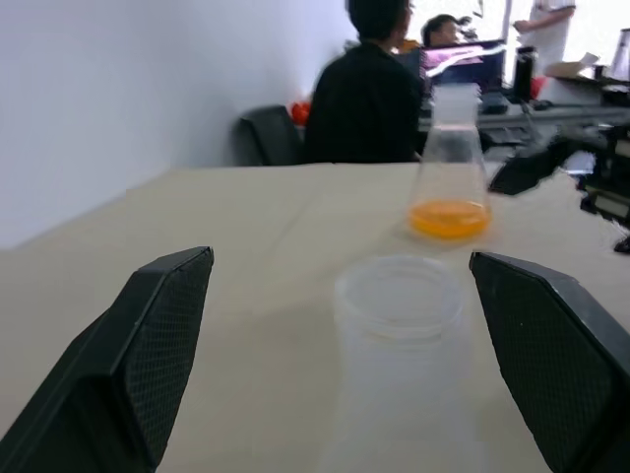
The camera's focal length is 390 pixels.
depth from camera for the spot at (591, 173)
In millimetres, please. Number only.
235
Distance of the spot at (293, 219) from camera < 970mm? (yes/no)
Yes.
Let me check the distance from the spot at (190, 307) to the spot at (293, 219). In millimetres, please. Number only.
471
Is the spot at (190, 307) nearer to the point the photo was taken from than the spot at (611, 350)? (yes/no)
No.
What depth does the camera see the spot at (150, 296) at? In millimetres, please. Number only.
67
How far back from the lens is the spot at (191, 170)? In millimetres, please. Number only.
865
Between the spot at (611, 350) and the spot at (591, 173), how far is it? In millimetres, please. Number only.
222
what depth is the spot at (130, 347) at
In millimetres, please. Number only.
59
